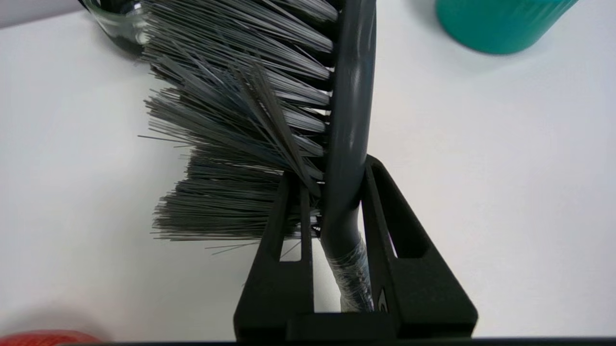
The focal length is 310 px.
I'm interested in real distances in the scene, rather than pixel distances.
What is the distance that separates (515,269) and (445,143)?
10.6 centimetres

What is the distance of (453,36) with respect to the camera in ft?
0.99

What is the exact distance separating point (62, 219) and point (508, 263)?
32.0cm

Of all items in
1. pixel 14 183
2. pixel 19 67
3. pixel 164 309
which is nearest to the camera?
pixel 164 309

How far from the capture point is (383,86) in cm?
27.8

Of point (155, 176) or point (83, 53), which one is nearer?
point (155, 176)

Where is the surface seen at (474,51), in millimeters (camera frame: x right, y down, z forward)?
(156, -122, 297)

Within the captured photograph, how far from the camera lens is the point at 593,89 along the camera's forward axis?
28.3cm

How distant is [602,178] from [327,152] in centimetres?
26.3

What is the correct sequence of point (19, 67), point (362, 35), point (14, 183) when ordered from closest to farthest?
1. point (362, 35)
2. point (14, 183)
3. point (19, 67)

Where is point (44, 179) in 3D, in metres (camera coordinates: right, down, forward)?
(-0.204, 0.001, 0.235)

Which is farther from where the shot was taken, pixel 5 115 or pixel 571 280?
pixel 5 115

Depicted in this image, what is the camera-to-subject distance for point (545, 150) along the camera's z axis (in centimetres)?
25.5

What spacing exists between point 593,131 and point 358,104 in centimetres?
27.5

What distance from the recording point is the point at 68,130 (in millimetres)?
252

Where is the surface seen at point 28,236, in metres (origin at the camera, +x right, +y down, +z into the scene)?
(-0.200, 0.042, 0.217)

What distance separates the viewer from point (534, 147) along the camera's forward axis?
0.839ft

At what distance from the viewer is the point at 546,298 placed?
0.21 metres

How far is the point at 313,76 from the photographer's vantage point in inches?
4.40

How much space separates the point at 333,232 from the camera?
117 mm

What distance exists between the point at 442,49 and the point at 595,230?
19.7 centimetres

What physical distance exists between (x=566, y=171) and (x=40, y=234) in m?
0.40

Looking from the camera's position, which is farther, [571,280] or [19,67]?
[19,67]
